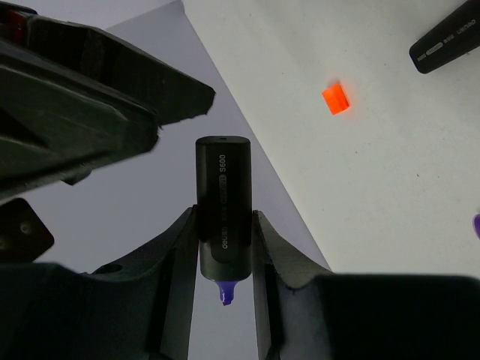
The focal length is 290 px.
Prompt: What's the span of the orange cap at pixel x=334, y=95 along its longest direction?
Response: about 1.2 in

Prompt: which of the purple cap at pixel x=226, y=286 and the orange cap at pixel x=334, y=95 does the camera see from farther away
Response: the orange cap

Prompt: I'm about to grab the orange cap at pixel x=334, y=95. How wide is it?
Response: about 0.8 in

